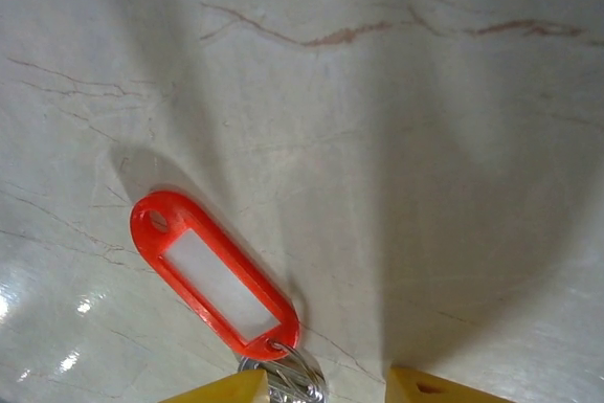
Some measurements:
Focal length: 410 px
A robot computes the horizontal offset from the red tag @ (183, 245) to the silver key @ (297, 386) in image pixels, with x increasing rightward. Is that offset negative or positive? Positive
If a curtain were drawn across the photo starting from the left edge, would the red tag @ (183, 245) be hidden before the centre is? Yes
